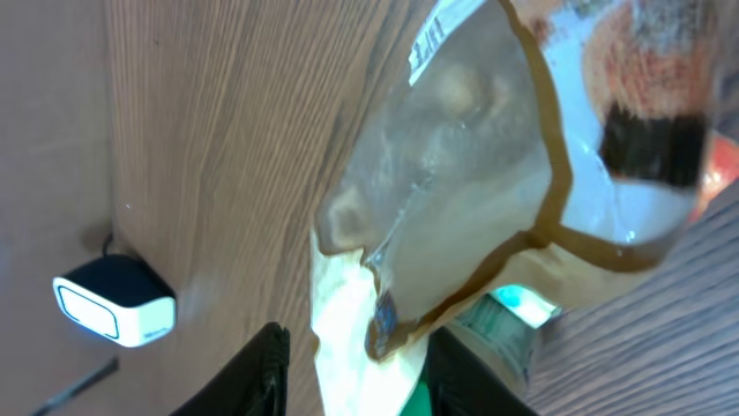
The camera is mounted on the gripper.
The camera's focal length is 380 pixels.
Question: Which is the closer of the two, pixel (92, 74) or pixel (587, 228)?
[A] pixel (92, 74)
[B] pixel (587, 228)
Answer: [B] pixel (587, 228)

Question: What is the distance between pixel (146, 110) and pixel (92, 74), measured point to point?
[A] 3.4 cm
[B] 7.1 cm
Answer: [B] 7.1 cm

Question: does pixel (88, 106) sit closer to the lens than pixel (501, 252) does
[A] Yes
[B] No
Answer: [B] No

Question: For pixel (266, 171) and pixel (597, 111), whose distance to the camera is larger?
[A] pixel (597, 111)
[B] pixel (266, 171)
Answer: [B] pixel (266, 171)

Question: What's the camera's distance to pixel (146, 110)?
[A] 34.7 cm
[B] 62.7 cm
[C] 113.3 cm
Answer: [A] 34.7 cm

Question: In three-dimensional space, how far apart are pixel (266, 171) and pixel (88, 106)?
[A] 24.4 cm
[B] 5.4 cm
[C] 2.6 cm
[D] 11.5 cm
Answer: [A] 24.4 cm

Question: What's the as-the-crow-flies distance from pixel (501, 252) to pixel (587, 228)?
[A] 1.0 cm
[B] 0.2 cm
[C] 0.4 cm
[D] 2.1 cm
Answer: [D] 2.1 cm

